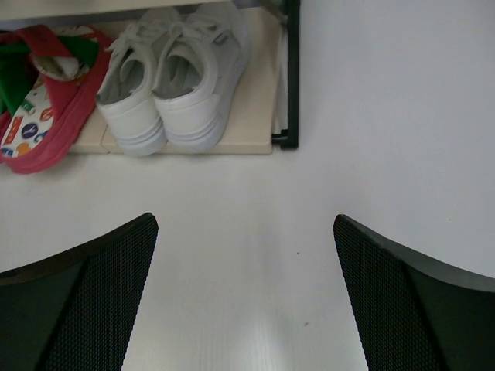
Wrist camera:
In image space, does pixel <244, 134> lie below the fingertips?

No.

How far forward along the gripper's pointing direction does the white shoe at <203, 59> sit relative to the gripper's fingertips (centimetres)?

Still 23.4cm.

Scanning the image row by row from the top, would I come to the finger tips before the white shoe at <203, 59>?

No.

